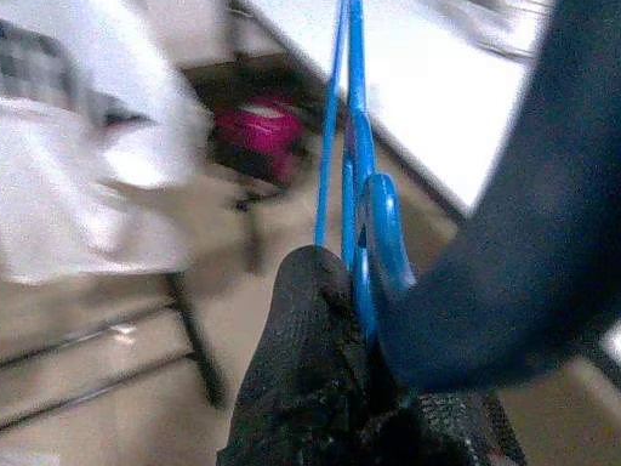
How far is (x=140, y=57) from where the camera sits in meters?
0.52

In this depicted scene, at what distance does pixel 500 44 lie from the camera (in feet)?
1.48

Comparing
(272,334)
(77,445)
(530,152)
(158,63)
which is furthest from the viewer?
(77,445)

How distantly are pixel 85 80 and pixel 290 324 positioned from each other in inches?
22.73

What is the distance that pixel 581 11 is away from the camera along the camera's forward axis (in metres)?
0.05

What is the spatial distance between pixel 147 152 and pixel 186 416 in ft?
1.67

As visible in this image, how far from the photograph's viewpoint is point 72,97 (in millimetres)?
579

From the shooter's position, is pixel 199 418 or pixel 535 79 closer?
pixel 535 79

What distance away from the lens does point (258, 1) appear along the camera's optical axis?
549 millimetres

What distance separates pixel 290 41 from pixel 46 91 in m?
0.31

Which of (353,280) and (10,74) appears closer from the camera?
(353,280)

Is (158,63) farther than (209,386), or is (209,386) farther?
(209,386)

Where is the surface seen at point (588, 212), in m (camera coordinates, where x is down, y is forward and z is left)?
(-0.002, 0.046, -0.026)

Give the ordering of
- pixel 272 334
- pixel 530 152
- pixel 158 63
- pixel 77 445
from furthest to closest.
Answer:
pixel 77 445 > pixel 158 63 > pixel 272 334 > pixel 530 152

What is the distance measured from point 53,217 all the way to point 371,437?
29.08 inches

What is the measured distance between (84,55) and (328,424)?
1.908 ft

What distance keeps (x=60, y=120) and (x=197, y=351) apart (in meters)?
0.50

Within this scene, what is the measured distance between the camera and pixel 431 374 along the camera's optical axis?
0.203 feet

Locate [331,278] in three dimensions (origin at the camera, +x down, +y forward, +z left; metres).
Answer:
(0.007, 0.077, -0.003)

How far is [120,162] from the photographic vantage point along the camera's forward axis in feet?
1.89

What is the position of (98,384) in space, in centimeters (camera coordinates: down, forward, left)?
(27.5, 90.3, 38.6)

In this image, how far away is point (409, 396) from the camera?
64mm

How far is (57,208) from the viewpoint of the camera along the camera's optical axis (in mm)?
687
